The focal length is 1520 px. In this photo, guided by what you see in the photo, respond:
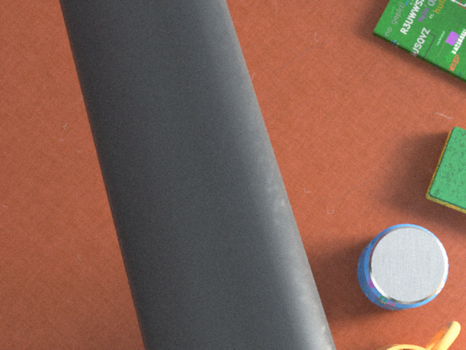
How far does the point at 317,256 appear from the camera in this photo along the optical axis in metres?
1.360

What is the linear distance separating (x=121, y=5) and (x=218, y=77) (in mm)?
52

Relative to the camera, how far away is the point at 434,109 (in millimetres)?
1372

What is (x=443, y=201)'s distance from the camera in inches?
52.66

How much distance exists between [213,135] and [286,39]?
2.641 ft

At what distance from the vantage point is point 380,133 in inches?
53.97

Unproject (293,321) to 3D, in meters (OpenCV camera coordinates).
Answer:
(0.022, 0.053, 0.549)

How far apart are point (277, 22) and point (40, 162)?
0.250m

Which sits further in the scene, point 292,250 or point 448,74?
point 448,74

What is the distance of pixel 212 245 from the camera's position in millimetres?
560

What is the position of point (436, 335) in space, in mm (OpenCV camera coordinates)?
(177, 140, 1319)

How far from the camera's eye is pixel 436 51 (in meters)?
1.363

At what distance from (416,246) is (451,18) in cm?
24.3

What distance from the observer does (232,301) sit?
54.8 cm

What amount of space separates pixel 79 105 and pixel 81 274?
15.4cm

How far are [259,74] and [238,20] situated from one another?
0.173 feet

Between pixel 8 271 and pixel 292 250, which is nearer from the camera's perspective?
pixel 292 250

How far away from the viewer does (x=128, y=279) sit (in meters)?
0.594

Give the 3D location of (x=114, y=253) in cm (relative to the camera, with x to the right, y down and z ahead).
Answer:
(-10.6, 7.0, 136.5)

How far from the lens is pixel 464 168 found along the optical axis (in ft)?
4.382
